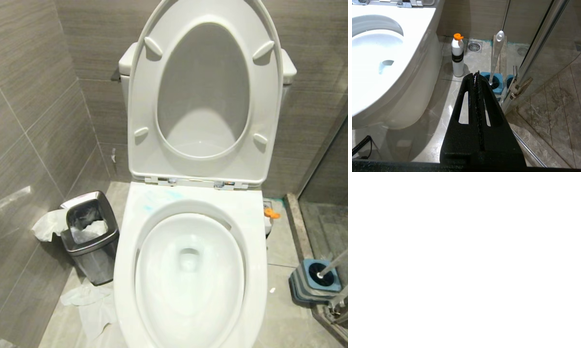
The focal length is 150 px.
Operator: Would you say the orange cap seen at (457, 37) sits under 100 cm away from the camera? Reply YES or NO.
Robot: YES.
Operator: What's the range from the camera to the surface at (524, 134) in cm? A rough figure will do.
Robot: 68 cm.
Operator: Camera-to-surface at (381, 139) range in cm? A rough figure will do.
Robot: The camera is 72 cm from the surface at (381, 139).
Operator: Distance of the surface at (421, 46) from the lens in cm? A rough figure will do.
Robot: Its depth is about 48 cm.
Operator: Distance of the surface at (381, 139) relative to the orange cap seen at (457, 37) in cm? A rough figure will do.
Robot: My estimate is 61 cm.
